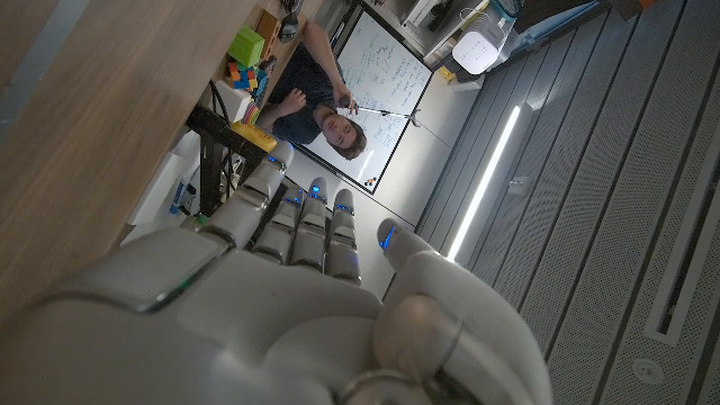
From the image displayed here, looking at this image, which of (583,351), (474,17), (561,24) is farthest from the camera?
(561,24)

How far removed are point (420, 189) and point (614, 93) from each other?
142.2 centimetres

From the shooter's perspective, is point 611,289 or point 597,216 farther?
point 597,216

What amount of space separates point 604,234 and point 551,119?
0.902 m

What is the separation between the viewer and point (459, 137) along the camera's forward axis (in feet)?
8.510

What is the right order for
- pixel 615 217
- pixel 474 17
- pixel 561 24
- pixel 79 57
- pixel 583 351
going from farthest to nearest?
pixel 561 24 > pixel 474 17 > pixel 615 217 > pixel 583 351 > pixel 79 57

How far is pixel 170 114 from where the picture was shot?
377 millimetres

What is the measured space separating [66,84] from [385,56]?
7.301 feet

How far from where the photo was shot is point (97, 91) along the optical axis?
24.2 cm

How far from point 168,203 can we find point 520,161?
206.1 centimetres

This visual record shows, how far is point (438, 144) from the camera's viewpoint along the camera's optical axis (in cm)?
252.0

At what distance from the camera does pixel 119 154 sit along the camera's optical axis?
0.318 meters

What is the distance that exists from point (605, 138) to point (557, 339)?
3.394 feet

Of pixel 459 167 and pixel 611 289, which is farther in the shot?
pixel 459 167

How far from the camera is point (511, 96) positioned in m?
2.210

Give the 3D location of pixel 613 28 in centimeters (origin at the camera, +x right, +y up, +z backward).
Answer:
(170.6, 109.7, -164.5)

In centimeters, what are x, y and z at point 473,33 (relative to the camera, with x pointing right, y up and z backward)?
(83.0, 114.1, -175.3)

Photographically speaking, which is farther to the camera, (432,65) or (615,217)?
(432,65)

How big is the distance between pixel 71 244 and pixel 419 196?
7.893 feet

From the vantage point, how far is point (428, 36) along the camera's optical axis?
7.291ft

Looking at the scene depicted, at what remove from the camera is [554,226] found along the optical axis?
4.552 ft

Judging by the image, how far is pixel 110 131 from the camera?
0.930 ft

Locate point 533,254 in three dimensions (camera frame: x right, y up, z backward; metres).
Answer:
(1.010, -0.241, -1.409)
